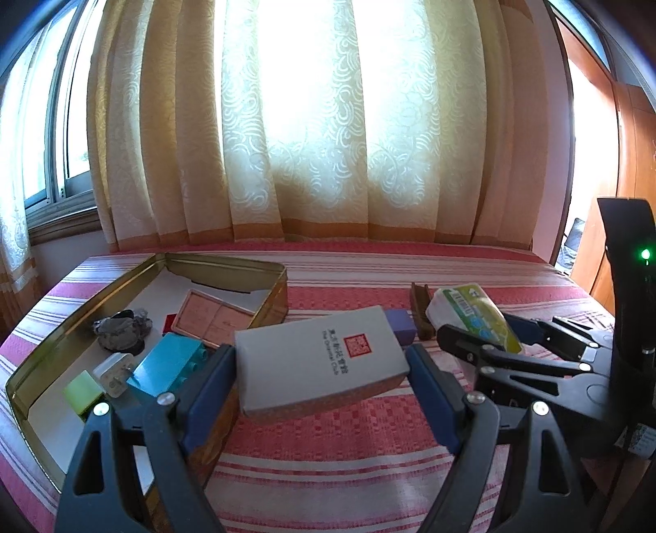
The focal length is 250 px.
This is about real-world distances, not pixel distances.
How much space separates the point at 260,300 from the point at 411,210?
34.1 cm

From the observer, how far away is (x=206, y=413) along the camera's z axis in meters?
0.074

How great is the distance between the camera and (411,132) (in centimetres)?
37.0

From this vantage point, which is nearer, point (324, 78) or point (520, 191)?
point (324, 78)

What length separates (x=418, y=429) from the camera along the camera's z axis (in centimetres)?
15.4

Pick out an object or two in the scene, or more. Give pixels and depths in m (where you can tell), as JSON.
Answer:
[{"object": "pink flat box", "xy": [213, 320], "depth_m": 0.193}, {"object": "teal brick", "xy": [164, 367], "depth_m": 0.149}, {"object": "purple block", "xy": [400, 326], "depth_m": 0.233}, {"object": "grey-white card box", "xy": [320, 357], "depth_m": 0.109}, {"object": "white plug", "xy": [113, 373]}, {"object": "gold tin", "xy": [271, 299], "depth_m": 0.218}]

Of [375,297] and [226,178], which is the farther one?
[226,178]

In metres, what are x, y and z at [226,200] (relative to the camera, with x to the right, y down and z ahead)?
(-0.169, -0.144, 0.412)

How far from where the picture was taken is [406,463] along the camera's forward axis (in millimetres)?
129

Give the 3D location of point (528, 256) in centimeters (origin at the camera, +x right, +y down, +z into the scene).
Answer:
(54.8, -6.2, 48.9)

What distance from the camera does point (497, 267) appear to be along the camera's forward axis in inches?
16.33

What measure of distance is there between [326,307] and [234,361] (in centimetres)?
19.2

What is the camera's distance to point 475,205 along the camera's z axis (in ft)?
1.489

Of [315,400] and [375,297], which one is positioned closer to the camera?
[315,400]

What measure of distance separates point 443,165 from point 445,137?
63 mm

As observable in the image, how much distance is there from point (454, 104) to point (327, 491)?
603 millimetres

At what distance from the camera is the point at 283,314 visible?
26.5 centimetres

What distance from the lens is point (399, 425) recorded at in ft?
0.518
